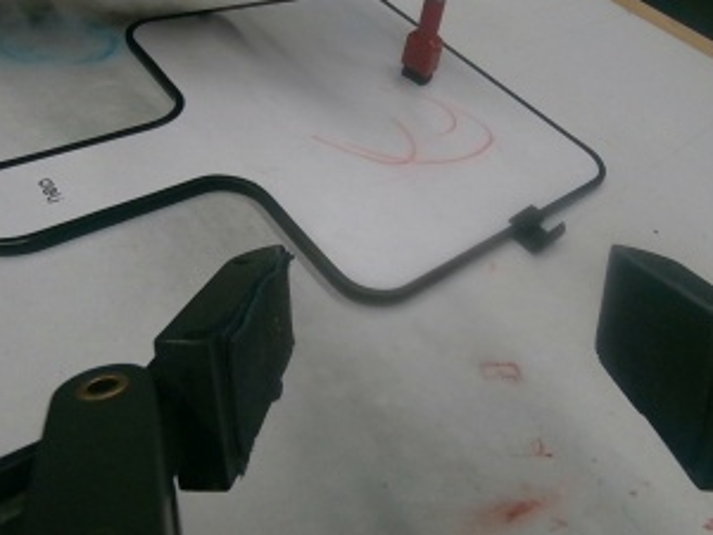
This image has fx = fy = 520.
[INFO] depth to the point at (462,324): 7.0 inches
[INFO] the whiteboard @ (262,124) camera range: 9.0 inches
[INFO] farther of the point at (526,422) and the point at (664,414): the point at (526,422)
[INFO] the point at (376,526) depth value: 5.2 inches
[INFO] the point at (262,243) z-depth: 7.5 inches
